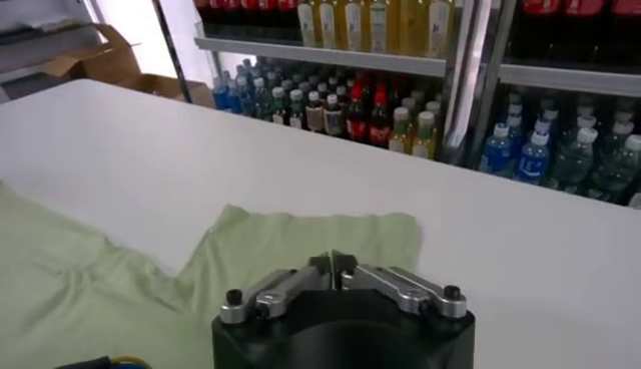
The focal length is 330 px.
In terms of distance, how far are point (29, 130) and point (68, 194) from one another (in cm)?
23.9

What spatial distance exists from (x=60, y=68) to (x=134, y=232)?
2.588m

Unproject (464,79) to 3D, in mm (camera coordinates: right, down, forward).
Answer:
(284, -216, 662)

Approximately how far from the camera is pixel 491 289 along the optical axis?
21.1 centimetres

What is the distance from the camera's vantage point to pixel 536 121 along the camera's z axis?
32.31 inches

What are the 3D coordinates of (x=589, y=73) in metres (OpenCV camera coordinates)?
(0.507, -0.214, 0.621)

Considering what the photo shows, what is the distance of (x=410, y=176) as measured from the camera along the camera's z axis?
1.016 feet

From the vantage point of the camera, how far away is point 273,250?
0.836 feet

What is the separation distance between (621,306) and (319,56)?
0.867 meters

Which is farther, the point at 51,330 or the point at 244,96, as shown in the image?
the point at 244,96

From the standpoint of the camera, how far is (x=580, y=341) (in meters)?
0.182

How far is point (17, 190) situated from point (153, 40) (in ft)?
7.748

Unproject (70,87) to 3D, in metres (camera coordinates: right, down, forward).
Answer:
(-0.499, -0.193, 0.639)

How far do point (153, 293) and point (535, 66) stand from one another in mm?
770

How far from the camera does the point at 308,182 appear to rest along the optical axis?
31.9cm

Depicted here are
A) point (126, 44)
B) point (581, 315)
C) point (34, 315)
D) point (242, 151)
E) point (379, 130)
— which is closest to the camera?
point (581, 315)

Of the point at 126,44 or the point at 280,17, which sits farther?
the point at 126,44

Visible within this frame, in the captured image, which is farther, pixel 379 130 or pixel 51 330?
pixel 379 130

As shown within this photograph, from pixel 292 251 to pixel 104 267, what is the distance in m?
0.151

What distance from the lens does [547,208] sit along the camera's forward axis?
26.2cm

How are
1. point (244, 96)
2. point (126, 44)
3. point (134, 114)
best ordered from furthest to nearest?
point (126, 44) > point (244, 96) > point (134, 114)

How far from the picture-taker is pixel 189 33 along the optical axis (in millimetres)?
2092

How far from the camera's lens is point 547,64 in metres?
0.662
